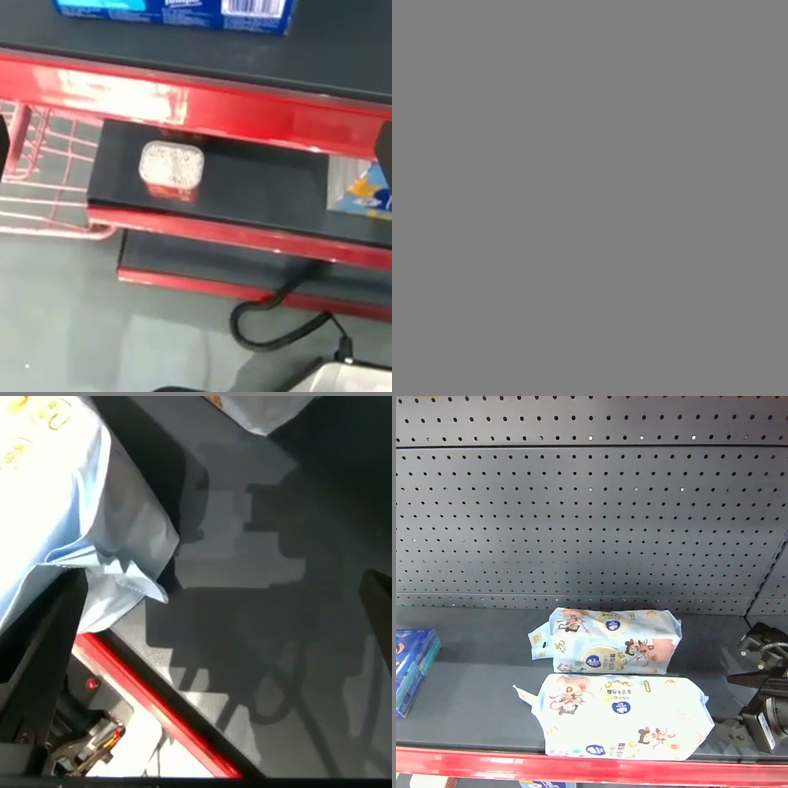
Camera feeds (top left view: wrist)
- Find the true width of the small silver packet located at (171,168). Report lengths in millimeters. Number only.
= 86
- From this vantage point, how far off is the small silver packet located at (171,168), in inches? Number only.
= 26.7
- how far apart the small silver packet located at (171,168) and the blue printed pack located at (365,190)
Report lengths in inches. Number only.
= 10.0
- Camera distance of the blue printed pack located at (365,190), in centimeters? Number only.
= 60.5
